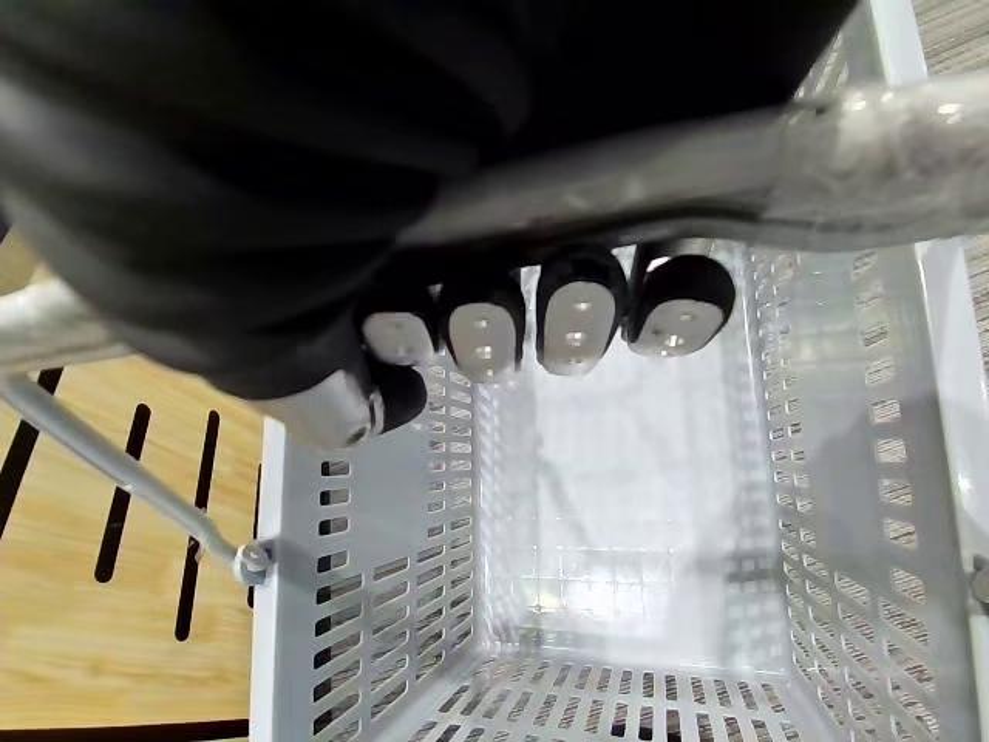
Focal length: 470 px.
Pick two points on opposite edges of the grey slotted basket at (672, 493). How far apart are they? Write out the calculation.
Physical size ≈ 25.0 cm
Edges: (261, 493), (971, 493)
Size in pixels = 971 − 261 = 710 px
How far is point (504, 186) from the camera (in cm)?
6.8
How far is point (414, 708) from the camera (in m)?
0.274
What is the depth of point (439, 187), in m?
0.066
